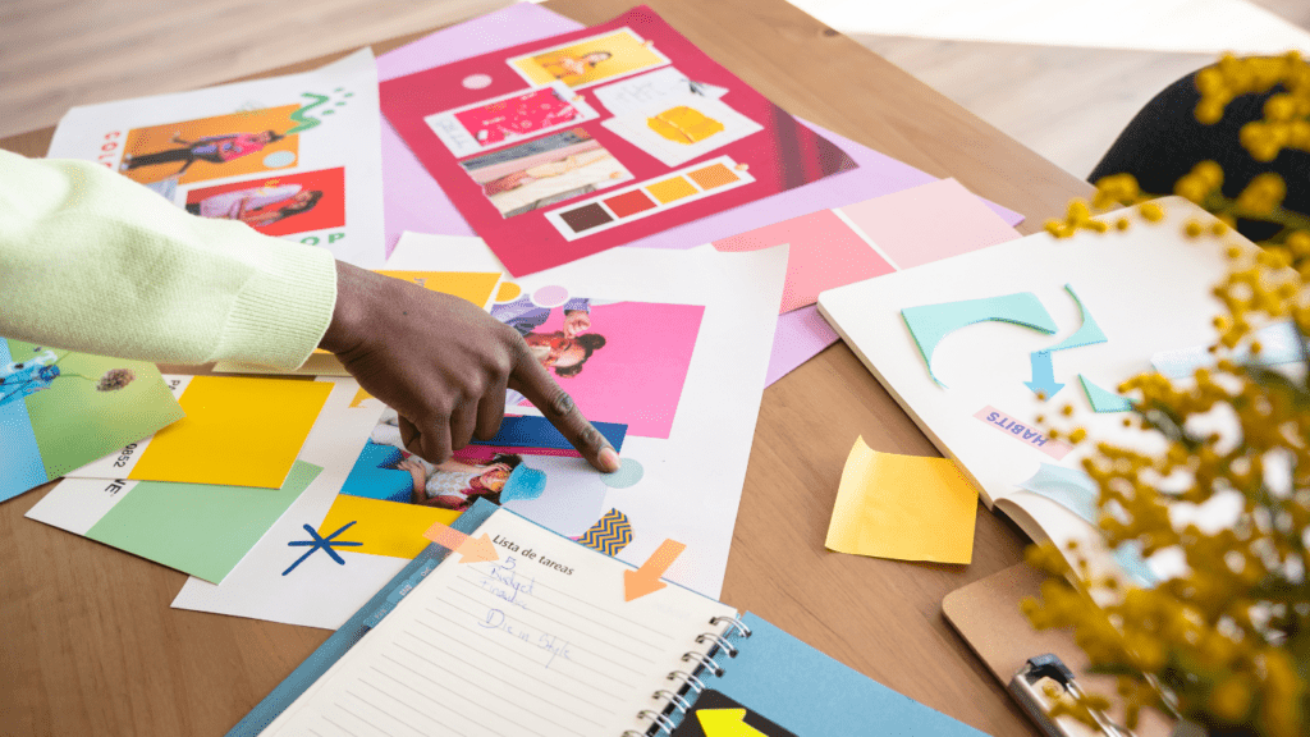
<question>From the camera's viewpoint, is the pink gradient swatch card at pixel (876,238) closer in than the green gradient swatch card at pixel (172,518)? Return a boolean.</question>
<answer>false</answer>
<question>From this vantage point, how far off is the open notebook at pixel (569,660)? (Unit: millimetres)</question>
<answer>379 mm</answer>
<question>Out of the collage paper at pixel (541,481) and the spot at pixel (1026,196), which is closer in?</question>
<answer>the collage paper at pixel (541,481)</answer>
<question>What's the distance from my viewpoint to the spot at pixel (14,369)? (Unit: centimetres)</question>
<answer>53.1 cm</answer>
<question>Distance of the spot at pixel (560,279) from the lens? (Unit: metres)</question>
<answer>0.576 m</answer>
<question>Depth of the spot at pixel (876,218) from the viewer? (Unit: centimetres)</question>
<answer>60.9 cm</answer>
